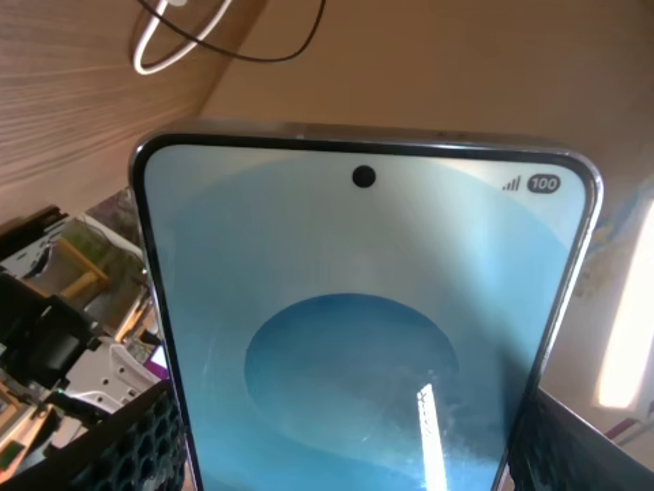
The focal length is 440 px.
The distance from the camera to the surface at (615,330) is 225 centimetres.
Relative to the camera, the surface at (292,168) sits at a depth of 7 centimetres.
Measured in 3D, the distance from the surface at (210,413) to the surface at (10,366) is 50 centimetres.
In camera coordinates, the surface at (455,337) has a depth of 8 centimetres.
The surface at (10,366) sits 47 centimetres from the camera.
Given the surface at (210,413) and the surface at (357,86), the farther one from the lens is the surface at (357,86).
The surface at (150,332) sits 205 centimetres from the camera.
